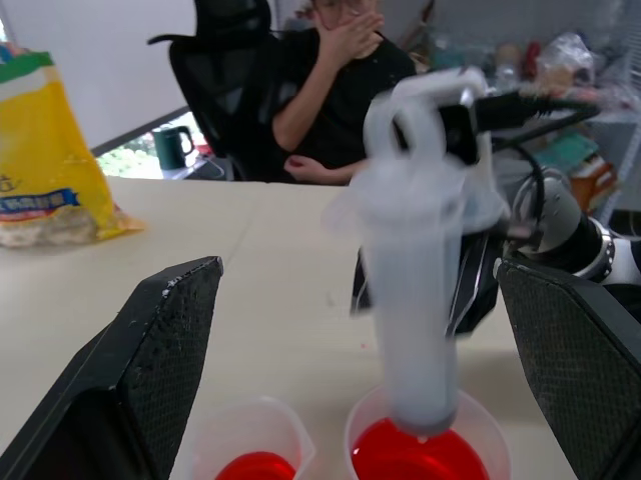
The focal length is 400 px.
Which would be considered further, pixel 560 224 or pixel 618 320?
pixel 560 224

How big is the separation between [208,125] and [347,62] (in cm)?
40.3

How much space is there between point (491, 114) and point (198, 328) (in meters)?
0.168

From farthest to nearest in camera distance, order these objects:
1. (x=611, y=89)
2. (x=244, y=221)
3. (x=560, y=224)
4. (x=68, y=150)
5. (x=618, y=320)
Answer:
(x=611, y=89) → (x=244, y=221) → (x=68, y=150) → (x=560, y=224) → (x=618, y=320)

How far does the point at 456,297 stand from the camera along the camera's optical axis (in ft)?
0.548

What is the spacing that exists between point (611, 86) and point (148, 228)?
1.488 metres

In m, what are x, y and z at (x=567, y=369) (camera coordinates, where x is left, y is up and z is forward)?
(-0.046, -0.023, 0.072)

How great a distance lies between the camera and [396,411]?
0.663 ft

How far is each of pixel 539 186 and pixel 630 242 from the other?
12.7 cm

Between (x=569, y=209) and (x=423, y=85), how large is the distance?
17.6 cm

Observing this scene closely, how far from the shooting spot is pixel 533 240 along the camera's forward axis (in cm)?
29.1

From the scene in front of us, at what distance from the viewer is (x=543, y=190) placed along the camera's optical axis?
27.7 cm

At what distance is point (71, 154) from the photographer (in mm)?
510

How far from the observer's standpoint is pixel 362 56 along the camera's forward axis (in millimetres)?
973

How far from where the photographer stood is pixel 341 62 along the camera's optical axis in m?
0.960

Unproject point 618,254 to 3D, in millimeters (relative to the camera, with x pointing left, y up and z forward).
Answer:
(-251, -9, 325)

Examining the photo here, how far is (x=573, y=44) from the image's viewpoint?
4.286 ft

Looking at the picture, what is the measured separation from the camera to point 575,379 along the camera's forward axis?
0.230ft

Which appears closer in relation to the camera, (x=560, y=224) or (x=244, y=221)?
(x=560, y=224)

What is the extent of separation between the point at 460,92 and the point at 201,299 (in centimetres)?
16.1

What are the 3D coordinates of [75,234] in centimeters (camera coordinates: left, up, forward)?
(34.0, 1.3, 55.0)

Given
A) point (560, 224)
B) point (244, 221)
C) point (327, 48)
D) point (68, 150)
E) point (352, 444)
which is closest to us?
point (352, 444)

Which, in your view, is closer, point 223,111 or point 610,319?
point 610,319
